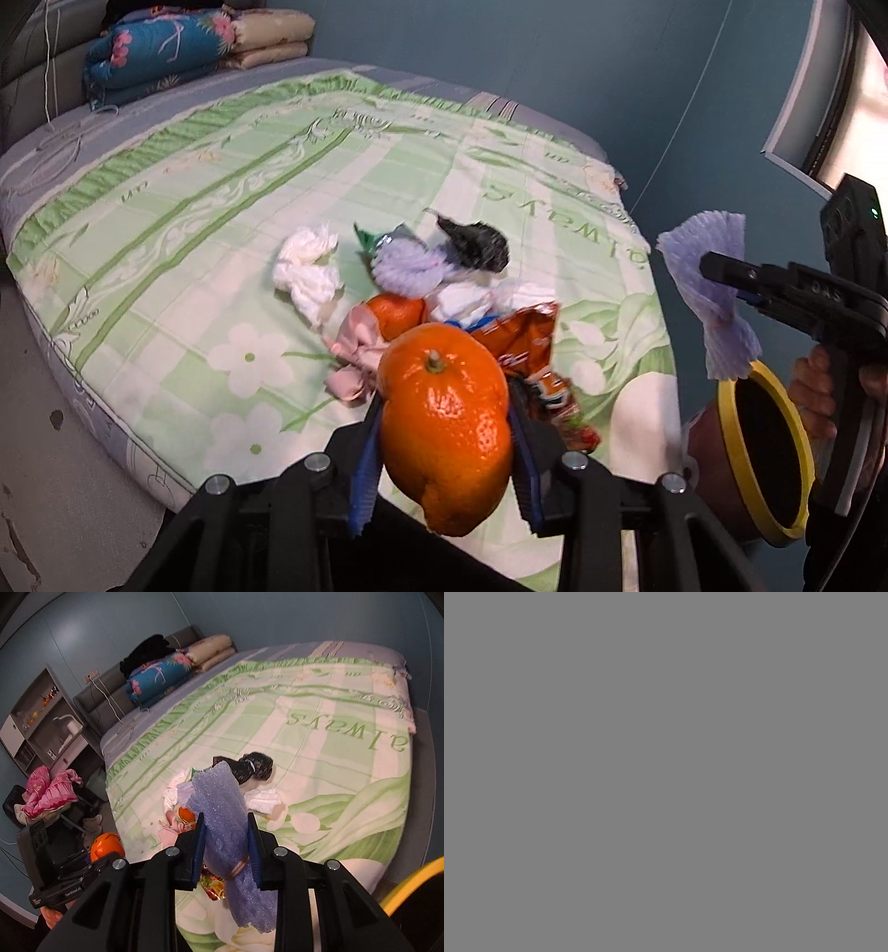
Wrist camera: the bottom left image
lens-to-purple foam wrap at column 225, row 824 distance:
5.2 inches
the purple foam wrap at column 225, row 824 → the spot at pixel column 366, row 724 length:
17.0 inches
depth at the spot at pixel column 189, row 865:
2.9 inches
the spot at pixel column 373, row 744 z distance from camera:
11.1 inches
